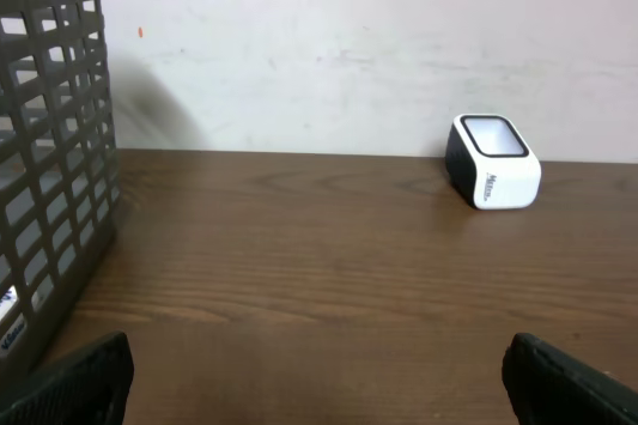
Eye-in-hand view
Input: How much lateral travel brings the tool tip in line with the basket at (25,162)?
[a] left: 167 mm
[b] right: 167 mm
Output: [a] left: 167 mm
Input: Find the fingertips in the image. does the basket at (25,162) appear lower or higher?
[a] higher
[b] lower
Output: [a] higher
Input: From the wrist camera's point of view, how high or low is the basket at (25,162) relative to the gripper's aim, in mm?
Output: Up: 3 mm
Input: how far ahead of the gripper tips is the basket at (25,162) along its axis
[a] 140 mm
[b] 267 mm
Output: [a] 140 mm
